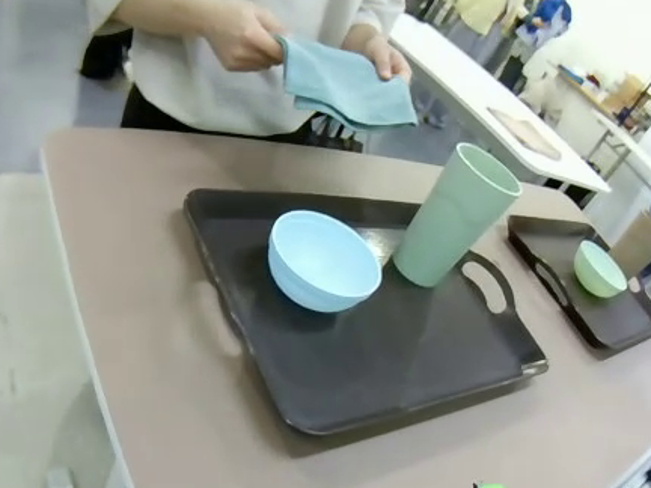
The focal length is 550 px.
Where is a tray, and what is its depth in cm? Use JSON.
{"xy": [416, 351], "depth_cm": 57.5}
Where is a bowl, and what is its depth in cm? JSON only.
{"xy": [302, 240], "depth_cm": 55.1}
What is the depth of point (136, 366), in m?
0.418
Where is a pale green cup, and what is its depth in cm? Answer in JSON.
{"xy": [476, 187], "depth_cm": 52.6}
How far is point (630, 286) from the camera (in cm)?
101.2
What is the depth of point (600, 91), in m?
3.498
